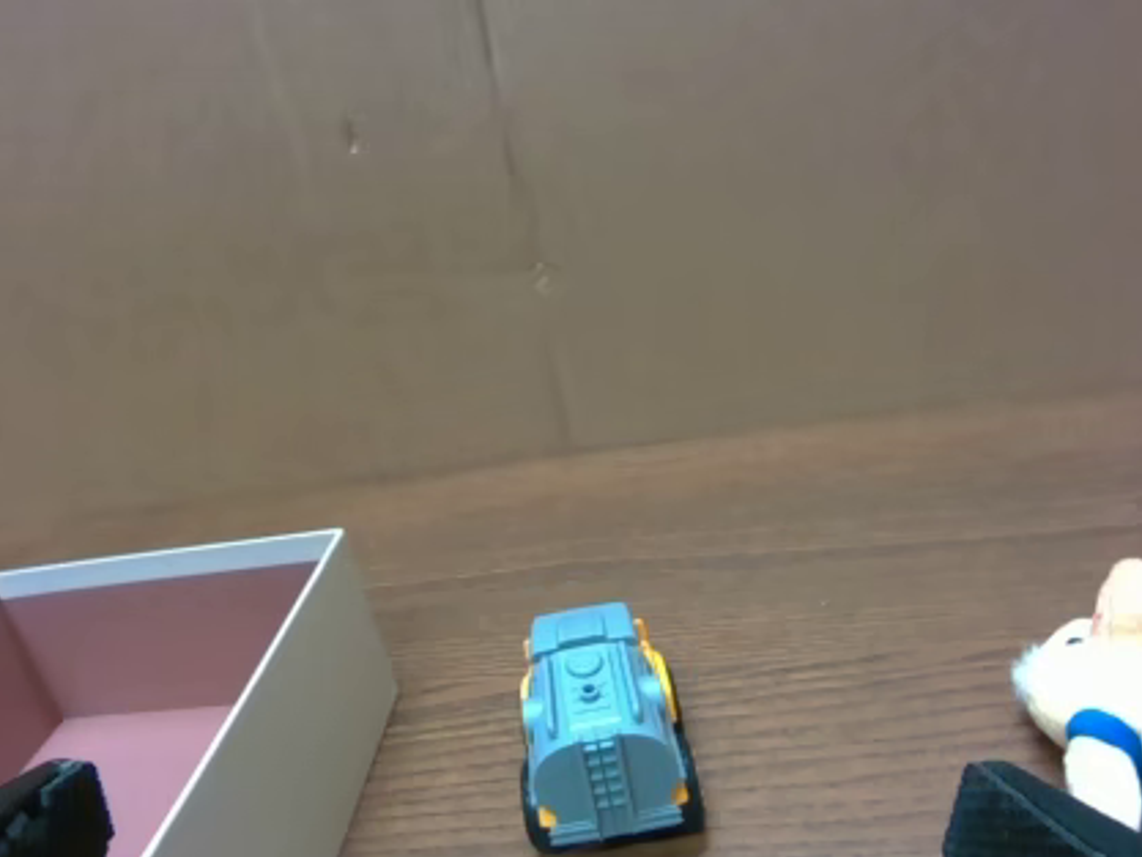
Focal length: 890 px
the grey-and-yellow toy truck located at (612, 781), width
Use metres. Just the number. 0.053
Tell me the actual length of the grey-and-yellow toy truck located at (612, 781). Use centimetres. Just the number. 8.2
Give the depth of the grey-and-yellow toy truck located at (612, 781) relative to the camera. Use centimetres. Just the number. 28.8
